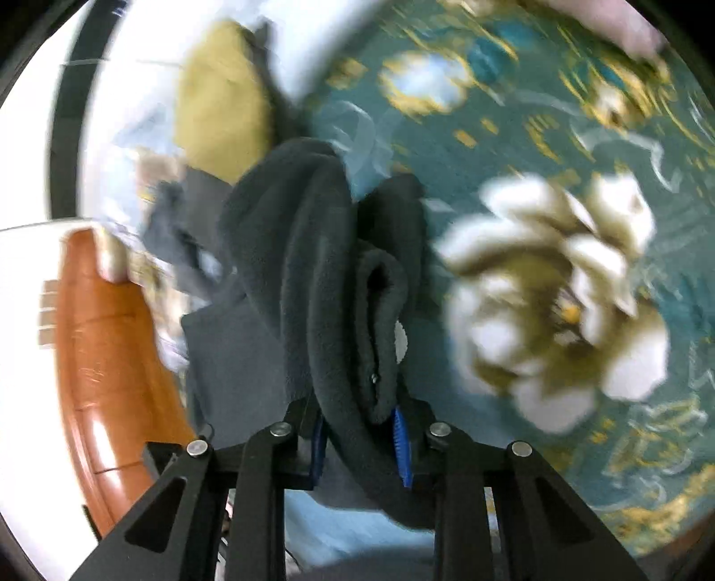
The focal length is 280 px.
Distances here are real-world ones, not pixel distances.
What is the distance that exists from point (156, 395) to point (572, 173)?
1348 mm

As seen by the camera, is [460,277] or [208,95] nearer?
[460,277]

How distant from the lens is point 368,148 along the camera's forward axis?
0.726 feet

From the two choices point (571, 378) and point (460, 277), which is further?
point (460, 277)

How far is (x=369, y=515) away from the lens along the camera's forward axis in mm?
279

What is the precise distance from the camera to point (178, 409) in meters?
0.94

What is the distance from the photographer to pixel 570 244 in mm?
125

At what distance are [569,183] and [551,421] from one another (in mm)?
154

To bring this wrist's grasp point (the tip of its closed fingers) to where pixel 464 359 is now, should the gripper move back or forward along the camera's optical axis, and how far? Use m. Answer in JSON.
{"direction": "forward", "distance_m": 0.055}

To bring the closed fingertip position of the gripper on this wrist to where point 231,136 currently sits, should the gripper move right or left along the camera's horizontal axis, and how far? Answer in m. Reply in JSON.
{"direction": "left", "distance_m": 0.133}

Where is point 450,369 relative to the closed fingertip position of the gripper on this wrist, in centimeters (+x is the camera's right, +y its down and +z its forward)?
(6.8, 0.9, 6.4)

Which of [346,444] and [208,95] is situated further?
[208,95]

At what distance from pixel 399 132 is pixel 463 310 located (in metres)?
0.16

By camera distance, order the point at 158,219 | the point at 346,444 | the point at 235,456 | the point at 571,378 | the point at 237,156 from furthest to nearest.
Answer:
the point at 158,219
the point at 237,156
the point at 571,378
the point at 346,444
the point at 235,456

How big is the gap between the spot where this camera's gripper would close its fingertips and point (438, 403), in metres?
0.10

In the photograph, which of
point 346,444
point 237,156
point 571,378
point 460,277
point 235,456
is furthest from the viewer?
point 237,156

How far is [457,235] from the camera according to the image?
0.585ft

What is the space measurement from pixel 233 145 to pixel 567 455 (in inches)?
15.58

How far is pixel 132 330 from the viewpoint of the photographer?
946 mm

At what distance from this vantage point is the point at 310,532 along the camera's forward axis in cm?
40.6

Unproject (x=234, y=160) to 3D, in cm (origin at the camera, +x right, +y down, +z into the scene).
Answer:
(-12.5, -15.0, 22.9)

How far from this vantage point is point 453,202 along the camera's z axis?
0.579 ft

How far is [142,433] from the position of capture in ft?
2.63

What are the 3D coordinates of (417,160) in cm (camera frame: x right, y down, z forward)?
(4.8, -11.7, 19.1)

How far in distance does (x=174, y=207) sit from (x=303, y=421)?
45.6 cm

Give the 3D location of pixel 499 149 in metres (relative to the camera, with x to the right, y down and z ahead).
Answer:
(0.097, -0.107, 0.144)

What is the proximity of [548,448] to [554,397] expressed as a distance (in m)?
0.04
